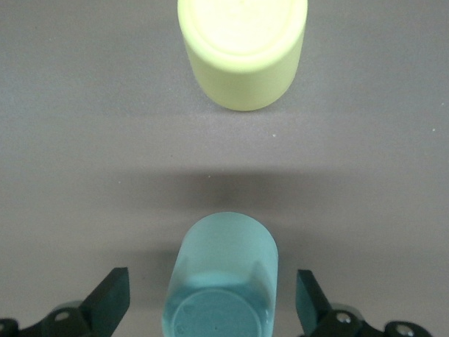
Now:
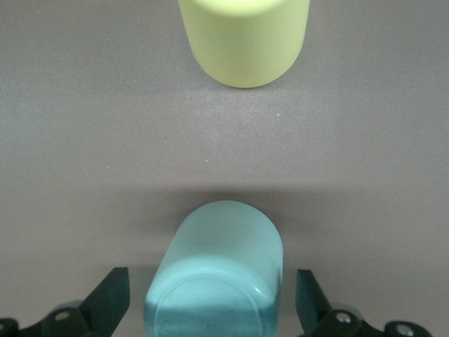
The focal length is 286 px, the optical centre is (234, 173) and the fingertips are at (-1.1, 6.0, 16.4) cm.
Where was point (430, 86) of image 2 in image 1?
[410, 110]
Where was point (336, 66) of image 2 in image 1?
[326, 92]
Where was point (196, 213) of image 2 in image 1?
[201, 224]
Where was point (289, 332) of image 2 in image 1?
[288, 327]
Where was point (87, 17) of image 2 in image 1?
[98, 44]
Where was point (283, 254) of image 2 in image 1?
[278, 259]
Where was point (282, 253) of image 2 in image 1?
[277, 259]
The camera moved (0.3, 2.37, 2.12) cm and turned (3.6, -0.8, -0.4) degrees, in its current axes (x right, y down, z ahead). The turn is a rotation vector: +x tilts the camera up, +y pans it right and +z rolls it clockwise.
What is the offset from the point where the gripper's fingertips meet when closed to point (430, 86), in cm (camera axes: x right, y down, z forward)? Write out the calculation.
Match in image 1: (410, 110)
Lens distortion: small
With the camera's turn undone = (410, 110) rotated by (-3.6, 0.8, 0.4) degrees = (414, 129)
Parallax in y = 129 − 86 = 43 px
Pixels from centre = 129 − 173 = -44 px
Depth = (focal length × move down − pixels from centre × move ahead) ÷ parallax = (286 × 2.37 − (-44) × 2.12) ÷ 43 = (677.82 − (-93.28)) ÷ 43 = 771.1 ÷ 43 = 17.9 cm
Right of the camera ≈ 12.5 cm
Down from the camera ≈ -5.5 cm
From the fingertips = (right, down, depth) − fingertips = (12.5, -5.5, 17.9) − (-1.1, 6.0, 16.4) = (13.6, -11.5, 1.5) cm
Between the fingers? no
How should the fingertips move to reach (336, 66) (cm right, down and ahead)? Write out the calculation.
Match in image 1: (326, 92)
Lens distortion: small
With the camera's turn undone = (326, 92) rotated by (-3.6, 0.8, 0.4) degrees = (329, 111)
Parallax in y = 111 − 66 = 45 px
Pixels from centre = 111 − 173 = -62 px
Depth = (focal length × move down − pixels from centre × move ahead) ÷ parallax = (286 × 2.37 − (-62) × 2.12) ÷ 45 = (677.82 − (-131.44)) ÷ 45 = 809.26 ÷ 45 = 18.0 cm
Right of the camera = (x − centre x) × depth ÷ focal length = (336 − 234) × 18.0 ÷ 286 = 6.4 cm
Down from the camera = (y − centre y) × depth ÷ focal length = (66 − 173) × 18.0 ÷ 286 = -6.7 cm
From the fingertips = (right, down, depth) − fingertips = (6.4, -6.7, 18.0) − (-1.1, 6.0, 16.4) = (7.5, -12.7, 1.6) cm
Between the fingers? no
